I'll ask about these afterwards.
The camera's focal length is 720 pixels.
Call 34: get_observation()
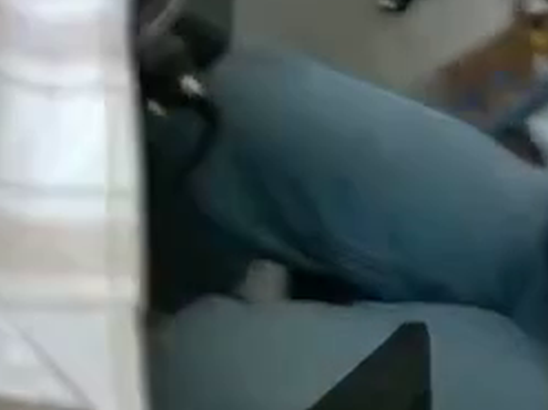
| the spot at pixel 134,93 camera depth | 275 millimetres |
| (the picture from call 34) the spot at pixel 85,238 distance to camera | 253 millimetres |
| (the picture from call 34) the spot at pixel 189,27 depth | 270 millimetres |
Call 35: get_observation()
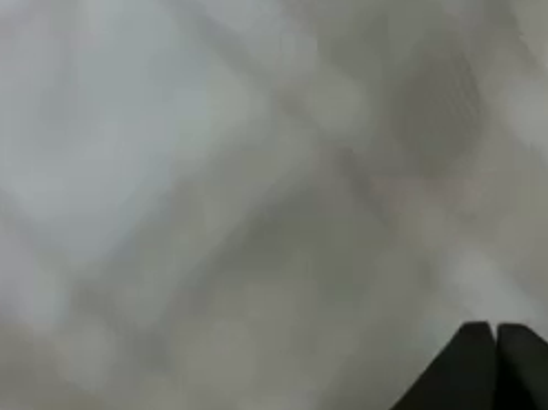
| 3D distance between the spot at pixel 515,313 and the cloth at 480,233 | 16 millimetres |
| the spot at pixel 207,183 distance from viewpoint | 135 millimetres |
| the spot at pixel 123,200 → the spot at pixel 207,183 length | 15 millimetres |
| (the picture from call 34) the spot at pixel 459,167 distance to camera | 620 millimetres |
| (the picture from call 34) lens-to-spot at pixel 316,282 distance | 638 millimetres |
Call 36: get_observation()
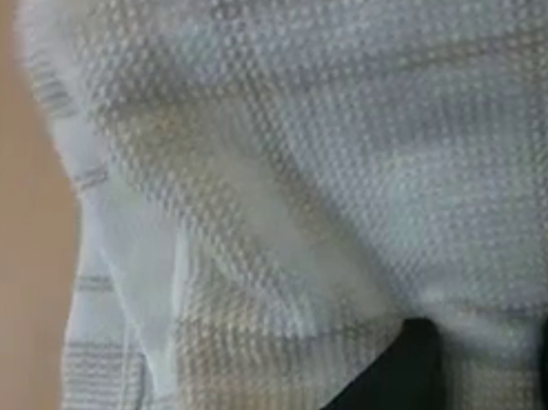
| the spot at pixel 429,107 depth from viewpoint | 98 millimetres |
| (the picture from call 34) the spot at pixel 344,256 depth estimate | 615 millimetres |
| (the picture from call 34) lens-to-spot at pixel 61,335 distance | 240 millimetres |
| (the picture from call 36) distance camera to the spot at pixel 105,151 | 112 millimetres |
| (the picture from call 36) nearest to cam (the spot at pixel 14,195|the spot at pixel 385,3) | the spot at pixel 385,3 |
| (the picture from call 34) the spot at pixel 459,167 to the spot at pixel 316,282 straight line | 163 millimetres |
